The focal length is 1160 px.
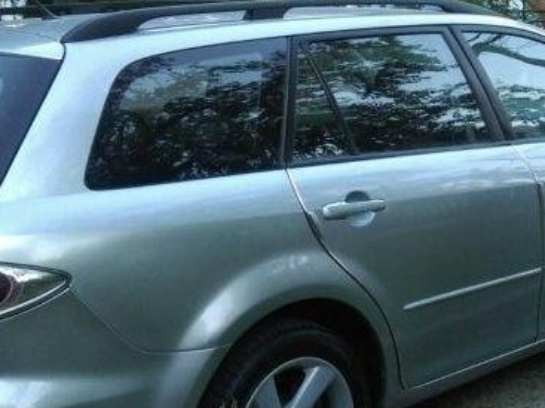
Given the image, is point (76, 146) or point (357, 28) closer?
point (76, 146)

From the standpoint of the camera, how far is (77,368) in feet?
10.2

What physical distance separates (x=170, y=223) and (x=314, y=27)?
1044mm

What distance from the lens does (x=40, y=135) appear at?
3221 millimetres

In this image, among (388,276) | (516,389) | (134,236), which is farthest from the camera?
(516,389)

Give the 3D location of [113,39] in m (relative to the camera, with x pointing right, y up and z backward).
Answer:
(-0.47, 0.49, -3.49)

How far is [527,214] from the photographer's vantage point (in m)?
4.31

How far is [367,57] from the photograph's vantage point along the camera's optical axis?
4.11m

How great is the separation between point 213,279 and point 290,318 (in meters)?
0.38

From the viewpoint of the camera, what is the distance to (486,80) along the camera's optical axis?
4453 millimetres

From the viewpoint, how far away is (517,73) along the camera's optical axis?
465 cm

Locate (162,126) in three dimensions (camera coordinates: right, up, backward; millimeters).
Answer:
(-320, 226, -3457)

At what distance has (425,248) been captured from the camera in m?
3.94

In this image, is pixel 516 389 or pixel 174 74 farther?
pixel 516 389

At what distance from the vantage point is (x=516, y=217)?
14.0 feet

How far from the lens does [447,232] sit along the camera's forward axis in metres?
4.01

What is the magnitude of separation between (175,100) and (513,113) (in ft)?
5.15

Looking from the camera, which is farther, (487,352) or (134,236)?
(487,352)

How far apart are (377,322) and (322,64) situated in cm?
89

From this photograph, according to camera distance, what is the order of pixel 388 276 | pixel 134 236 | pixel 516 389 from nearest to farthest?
pixel 134 236, pixel 388 276, pixel 516 389

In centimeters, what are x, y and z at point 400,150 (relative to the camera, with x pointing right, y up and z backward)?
(44, 19, -402)

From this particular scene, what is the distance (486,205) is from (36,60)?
168 centimetres

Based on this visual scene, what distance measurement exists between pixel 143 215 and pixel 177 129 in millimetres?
366
